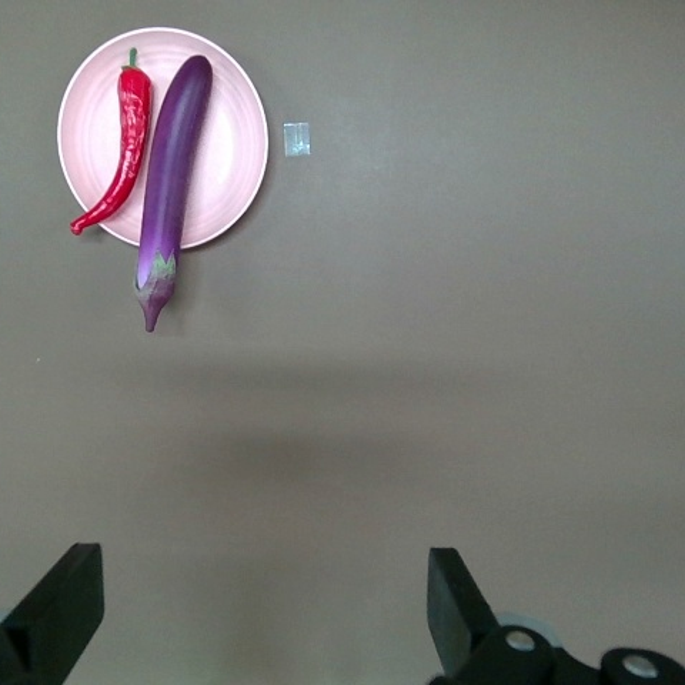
Input: Gripper needs to face the pink plate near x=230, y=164. What's the shift across and up/down?
A: 5.9 centimetres to the right, 20.5 centimetres up
B: 5.9 centimetres to the left, 20.5 centimetres down
C: 5.9 centimetres to the left, 20.5 centimetres up
D: 5.9 centimetres to the right, 20.5 centimetres down
Output: C
Input: Say the depth of the purple eggplant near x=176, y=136.
A: 49.2 centimetres
B: 26.2 centimetres
C: 92.0 centimetres
Output: A
Input: the move, not forward, that aims the claw at the purple eggplant?
A: 10.3 centimetres to the left, 22.2 centimetres up
B: 10.3 centimetres to the right, 22.2 centimetres up
C: 10.3 centimetres to the right, 22.2 centimetres down
D: 10.3 centimetres to the left, 22.2 centimetres down
Output: A
Input: how far ahead along the gripper direction is the pink plate
A: 19.7 centimetres
B: 38.2 centimetres
C: 74.2 centimetres
D: 10.1 centimetres
Output: B
